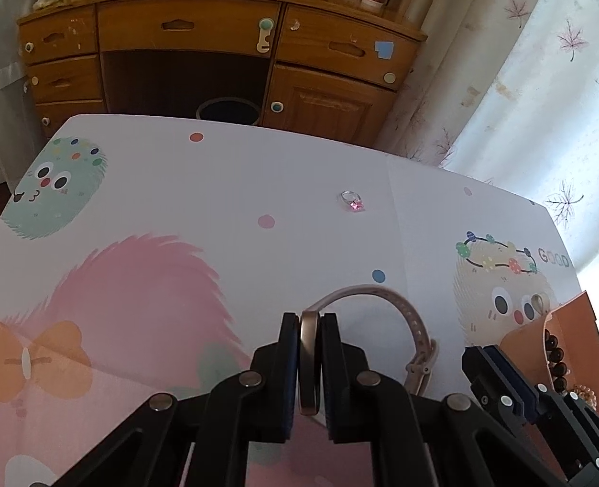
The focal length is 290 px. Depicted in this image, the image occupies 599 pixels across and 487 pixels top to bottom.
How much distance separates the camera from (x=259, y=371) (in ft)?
0.277

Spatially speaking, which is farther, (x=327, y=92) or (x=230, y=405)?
(x=327, y=92)

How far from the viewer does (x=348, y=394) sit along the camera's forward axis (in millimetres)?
73

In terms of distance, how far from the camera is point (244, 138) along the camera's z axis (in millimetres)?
261

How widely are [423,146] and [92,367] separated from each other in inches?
26.90

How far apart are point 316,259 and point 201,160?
0.129 m

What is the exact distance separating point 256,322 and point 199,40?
2.311 ft

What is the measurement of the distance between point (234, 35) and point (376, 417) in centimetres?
75.3

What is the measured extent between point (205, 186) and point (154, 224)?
0.167 ft

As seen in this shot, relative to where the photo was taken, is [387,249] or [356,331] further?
[387,249]

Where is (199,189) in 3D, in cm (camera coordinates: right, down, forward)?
(-7.8, -4.2, 21.8)

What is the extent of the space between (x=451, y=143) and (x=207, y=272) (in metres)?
0.514

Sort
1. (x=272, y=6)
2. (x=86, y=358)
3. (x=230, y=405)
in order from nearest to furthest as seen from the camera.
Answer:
1. (x=230, y=405)
2. (x=86, y=358)
3. (x=272, y=6)

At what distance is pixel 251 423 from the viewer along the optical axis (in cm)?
6.6

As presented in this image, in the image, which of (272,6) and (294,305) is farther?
(272,6)

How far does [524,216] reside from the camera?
0.306m

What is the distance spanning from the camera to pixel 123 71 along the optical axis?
2.072ft

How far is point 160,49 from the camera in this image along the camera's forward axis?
57.1 centimetres

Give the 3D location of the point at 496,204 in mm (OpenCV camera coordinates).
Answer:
(242, -47, 300)

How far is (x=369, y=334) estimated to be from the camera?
181 millimetres

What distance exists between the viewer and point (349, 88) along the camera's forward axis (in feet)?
2.247

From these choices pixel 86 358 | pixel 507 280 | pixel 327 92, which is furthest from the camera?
pixel 327 92

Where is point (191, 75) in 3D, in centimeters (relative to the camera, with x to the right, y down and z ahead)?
(-30.1, -45.8, 67.3)
